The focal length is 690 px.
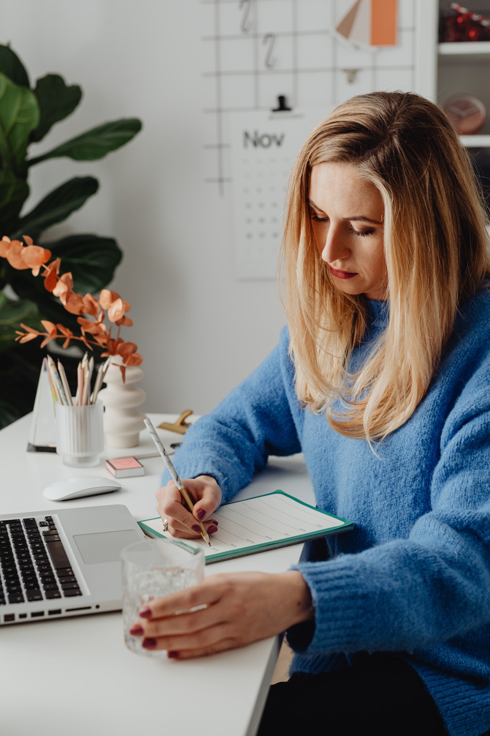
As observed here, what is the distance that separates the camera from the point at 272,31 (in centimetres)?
224

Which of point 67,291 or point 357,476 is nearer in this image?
point 357,476

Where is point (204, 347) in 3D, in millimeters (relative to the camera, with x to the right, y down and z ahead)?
(-146, -72, 2492)

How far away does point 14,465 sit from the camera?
4.18 ft

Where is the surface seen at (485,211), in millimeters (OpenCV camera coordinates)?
(356, -231, 1023)

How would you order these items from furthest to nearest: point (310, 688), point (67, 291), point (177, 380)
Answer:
point (177, 380)
point (67, 291)
point (310, 688)

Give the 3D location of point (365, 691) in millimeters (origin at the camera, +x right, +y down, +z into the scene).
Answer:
(144, 384, 822)

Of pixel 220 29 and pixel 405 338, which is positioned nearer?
pixel 405 338

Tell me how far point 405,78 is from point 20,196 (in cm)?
128

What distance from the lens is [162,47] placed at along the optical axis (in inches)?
90.8

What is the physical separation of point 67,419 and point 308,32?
5.30 ft

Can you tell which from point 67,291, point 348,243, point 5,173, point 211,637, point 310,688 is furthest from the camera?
point 5,173

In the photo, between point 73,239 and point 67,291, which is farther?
point 73,239

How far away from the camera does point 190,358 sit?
2506 millimetres

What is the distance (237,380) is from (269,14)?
1223 millimetres

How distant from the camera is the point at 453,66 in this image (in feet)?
6.95

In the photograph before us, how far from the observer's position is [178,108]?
2.35 metres

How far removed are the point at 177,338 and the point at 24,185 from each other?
73 cm

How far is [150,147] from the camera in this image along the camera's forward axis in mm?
2383

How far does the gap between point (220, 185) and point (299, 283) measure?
1.36 meters

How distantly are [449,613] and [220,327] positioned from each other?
1809mm

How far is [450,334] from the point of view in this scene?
96 cm

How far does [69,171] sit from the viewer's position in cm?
244
